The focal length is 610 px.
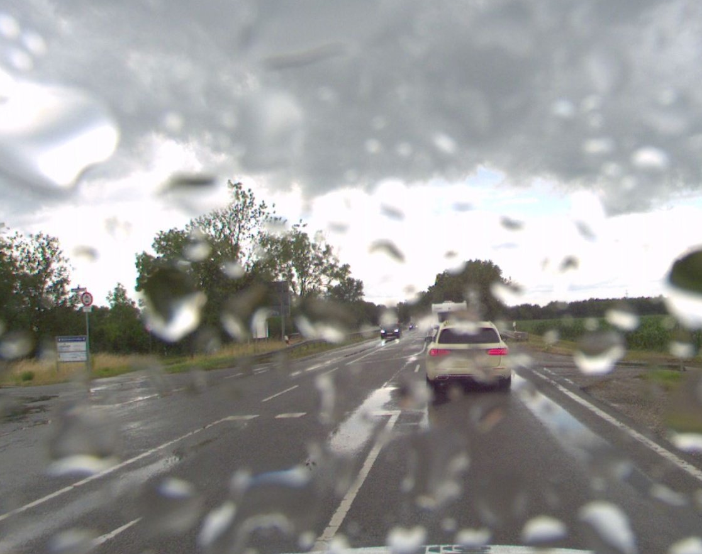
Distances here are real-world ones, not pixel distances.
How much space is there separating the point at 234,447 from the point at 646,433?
17.1ft

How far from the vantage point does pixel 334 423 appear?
29.8ft

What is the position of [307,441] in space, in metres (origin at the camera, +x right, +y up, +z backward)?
(-0.50, -2.07, -7.78)

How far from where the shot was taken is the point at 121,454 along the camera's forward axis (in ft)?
26.1

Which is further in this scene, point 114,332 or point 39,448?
point 114,332

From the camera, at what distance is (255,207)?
43.8 m

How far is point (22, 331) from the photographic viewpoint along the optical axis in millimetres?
48239

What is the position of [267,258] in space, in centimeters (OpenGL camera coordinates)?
(-612, 140, -4964)

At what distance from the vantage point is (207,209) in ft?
150

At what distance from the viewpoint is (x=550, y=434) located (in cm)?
751

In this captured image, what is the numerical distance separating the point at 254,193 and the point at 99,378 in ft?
79.8

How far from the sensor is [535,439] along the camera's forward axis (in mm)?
7197

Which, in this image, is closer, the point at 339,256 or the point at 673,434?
the point at 673,434

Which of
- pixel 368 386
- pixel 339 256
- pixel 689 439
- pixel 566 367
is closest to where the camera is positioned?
pixel 689 439

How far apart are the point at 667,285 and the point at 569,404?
19.9 feet

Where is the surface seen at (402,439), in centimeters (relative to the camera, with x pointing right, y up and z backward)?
(71, -205, -769)

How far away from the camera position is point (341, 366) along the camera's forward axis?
21722mm

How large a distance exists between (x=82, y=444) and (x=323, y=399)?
444 centimetres

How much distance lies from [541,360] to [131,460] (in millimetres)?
16518

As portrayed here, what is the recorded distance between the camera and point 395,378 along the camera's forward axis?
52.1 ft

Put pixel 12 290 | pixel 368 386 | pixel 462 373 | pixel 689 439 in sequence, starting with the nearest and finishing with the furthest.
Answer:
pixel 689 439 < pixel 462 373 < pixel 368 386 < pixel 12 290

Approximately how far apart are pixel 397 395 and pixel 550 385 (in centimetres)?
368

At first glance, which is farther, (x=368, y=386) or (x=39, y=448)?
(x=368, y=386)
